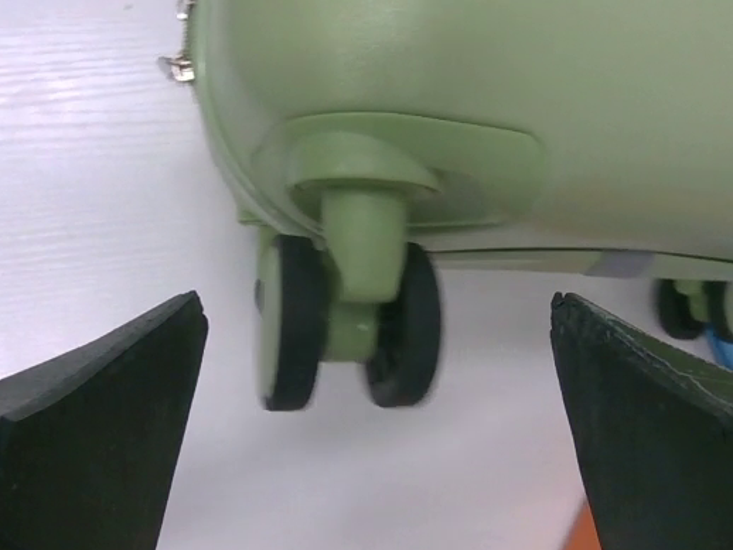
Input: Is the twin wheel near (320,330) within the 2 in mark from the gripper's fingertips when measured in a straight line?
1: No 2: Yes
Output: 2: Yes
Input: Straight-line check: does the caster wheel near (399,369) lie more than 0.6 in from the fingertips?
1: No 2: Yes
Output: 2: Yes
